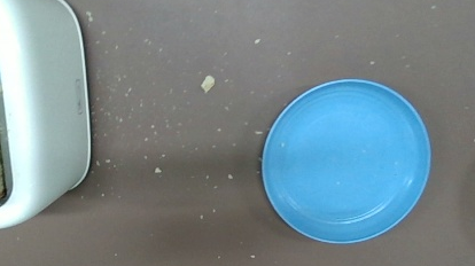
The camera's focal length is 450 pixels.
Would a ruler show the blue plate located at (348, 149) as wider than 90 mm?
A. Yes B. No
A. Yes
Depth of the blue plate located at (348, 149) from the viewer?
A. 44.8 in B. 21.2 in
B. 21.2 in
